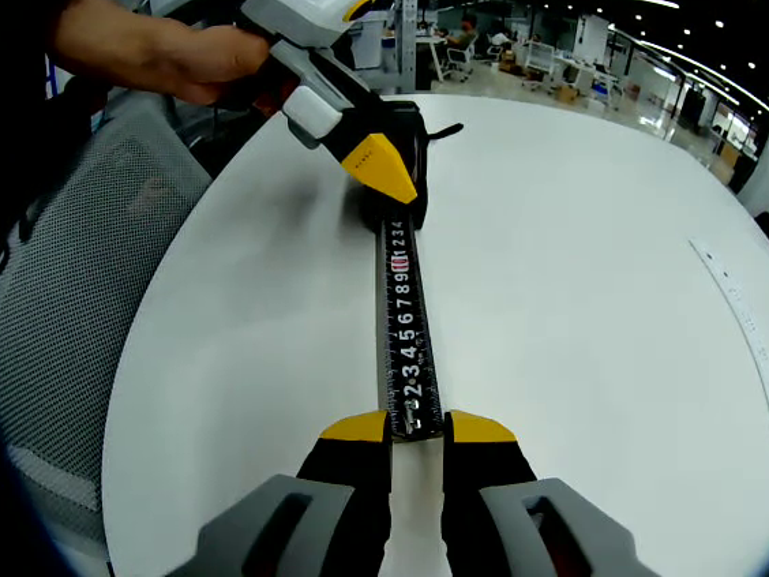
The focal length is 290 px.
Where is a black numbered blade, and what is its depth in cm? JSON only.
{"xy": [411, 378], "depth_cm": 12.2}
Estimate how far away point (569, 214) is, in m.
0.245
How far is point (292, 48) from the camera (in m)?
0.130
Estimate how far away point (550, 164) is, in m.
0.314
